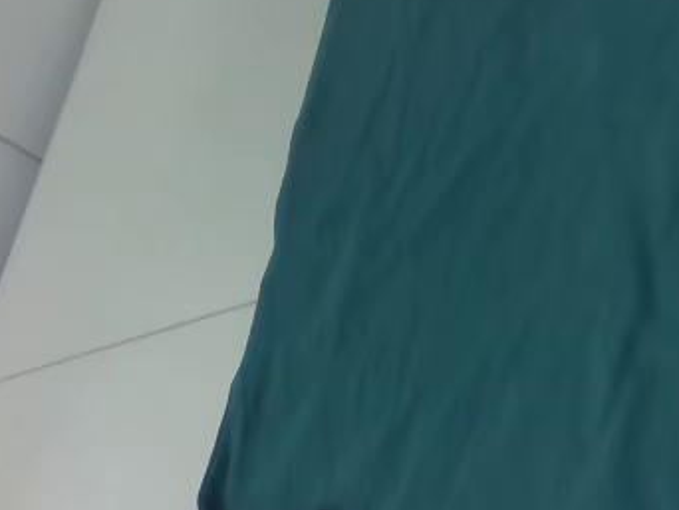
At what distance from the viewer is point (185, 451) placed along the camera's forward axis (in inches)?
24.88

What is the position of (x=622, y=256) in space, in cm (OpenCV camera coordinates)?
(10.7, 0.1, 45.2)

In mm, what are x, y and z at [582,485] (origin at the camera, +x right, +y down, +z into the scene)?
(84, 80, 418)

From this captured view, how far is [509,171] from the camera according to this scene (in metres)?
0.53

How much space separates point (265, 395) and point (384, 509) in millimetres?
119

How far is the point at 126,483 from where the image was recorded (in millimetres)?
665

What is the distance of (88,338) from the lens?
0.78 metres

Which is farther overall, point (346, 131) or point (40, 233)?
point (40, 233)

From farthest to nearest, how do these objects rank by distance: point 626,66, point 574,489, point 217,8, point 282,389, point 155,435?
point 217,8 > point 155,435 > point 282,389 > point 626,66 > point 574,489

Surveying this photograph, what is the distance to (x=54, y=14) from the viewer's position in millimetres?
1084

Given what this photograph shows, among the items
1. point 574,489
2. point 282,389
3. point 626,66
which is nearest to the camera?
point 574,489

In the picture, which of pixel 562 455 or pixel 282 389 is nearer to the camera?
pixel 562 455

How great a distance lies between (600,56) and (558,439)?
17.4 centimetres

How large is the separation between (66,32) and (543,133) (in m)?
0.68

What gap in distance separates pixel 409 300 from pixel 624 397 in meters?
0.14

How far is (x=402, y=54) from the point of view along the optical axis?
2.097 ft

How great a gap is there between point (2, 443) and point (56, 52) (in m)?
0.41

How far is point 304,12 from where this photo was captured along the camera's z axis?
0.76 metres

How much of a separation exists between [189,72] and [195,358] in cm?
26.9

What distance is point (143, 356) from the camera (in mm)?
714

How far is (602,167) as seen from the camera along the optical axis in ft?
1.58

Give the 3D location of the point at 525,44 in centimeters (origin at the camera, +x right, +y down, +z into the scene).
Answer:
(8.7, -9.9, 55.9)

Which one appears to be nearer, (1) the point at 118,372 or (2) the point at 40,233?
(1) the point at 118,372
